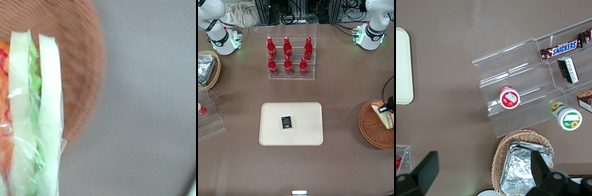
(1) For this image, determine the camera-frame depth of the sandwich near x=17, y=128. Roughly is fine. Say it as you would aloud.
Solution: thirteen centimetres
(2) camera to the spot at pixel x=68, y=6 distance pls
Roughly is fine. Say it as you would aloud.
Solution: thirty-one centimetres
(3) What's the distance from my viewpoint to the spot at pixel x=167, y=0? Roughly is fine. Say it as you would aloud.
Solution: thirty-six centimetres
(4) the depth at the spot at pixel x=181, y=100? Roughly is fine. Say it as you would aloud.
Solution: forty centimetres
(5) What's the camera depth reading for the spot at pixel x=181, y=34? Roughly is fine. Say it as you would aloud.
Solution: thirty-eight centimetres
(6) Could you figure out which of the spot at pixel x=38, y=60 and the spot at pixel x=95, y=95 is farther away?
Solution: the spot at pixel x=95, y=95
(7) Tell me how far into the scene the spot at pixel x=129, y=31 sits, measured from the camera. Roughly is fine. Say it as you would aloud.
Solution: thirty-six centimetres
